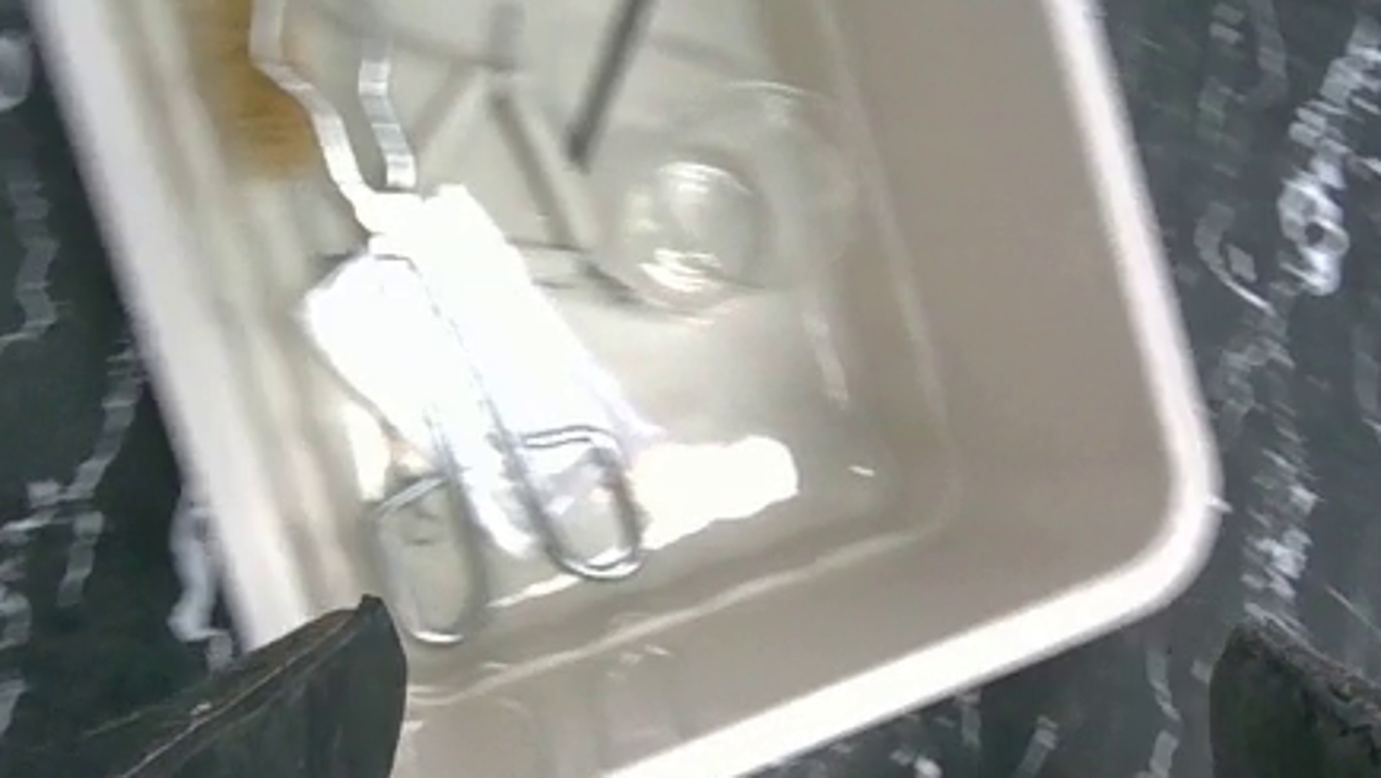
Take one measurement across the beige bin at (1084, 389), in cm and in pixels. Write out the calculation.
Real size ≈ 21.6 cm
Edge pixels: (127, 309), (1094, 8)
Size in the image = √((1094 - 127)² + (309 - 8)²) = 1013 px
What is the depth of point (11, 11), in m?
0.369
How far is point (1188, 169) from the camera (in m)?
0.498
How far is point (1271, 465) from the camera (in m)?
0.508
